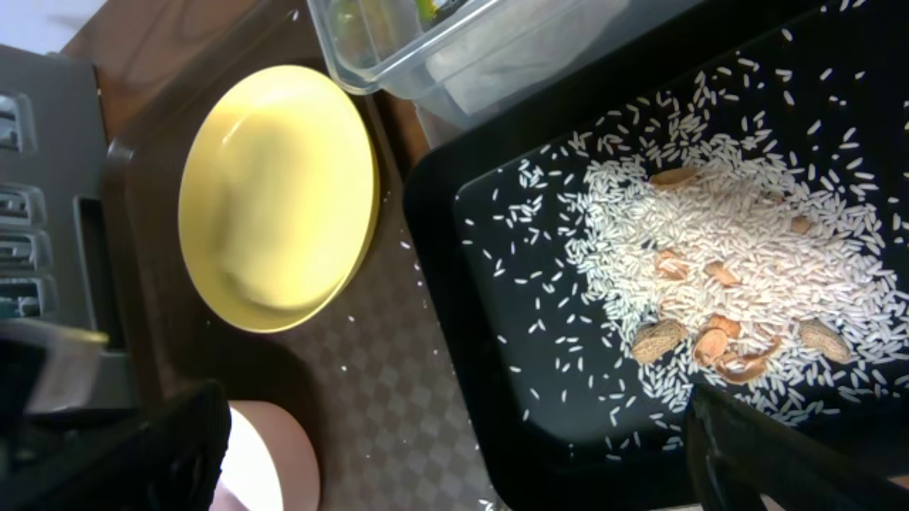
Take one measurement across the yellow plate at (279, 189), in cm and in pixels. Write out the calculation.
True span ≈ 18.1 cm
Edges: (278, 67), (278, 330)
Span in pixels = 330 − 67 = 263 px
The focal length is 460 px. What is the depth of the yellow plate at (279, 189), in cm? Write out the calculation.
Depth = focal length × true span ÷ span in pixels = 460 × 18.1 ÷ 263 = 31.7 cm
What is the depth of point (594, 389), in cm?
23.2
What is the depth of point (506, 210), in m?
0.257
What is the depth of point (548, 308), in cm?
24.4
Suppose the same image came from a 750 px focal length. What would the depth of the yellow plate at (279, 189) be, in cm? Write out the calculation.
Depth = focal length × true span ÷ span in pixels = 750 × 18.1 ÷ 263 = 51.6 cm
